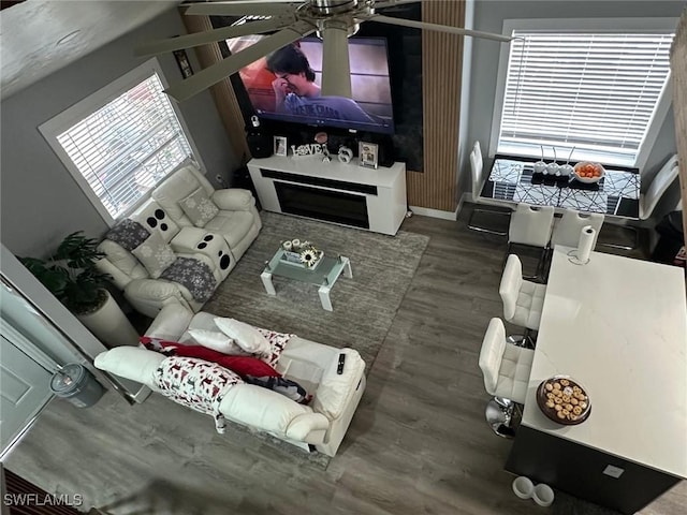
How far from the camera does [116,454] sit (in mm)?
3312

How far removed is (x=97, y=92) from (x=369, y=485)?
368 cm

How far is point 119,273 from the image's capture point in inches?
150

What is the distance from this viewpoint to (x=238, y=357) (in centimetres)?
296

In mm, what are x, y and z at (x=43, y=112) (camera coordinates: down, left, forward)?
(-1095, 2259, 3344)

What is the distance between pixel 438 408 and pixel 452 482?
511 mm

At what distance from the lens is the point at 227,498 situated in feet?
9.89

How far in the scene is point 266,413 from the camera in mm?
2549

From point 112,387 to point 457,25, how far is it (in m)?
3.99

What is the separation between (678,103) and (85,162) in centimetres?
422

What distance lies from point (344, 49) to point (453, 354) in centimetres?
290

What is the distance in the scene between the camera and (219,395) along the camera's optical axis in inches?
105

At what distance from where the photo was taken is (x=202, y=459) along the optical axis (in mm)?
3217

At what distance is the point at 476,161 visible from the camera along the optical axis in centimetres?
399

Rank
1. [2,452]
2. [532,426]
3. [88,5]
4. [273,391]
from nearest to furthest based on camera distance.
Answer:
[88,5] < [532,426] < [273,391] < [2,452]

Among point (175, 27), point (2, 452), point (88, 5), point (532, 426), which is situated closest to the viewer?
point (88, 5)

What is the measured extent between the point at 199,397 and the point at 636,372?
2.50 m

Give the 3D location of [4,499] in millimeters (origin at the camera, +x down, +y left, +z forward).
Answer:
(877, 1226, 1608)

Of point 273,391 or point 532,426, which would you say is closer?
point 532,426

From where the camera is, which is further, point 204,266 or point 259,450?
point 204,266

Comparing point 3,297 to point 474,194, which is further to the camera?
point 474,194

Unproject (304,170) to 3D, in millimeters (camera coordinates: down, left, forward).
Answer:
(-896, 401, 4551)

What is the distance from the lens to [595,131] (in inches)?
155
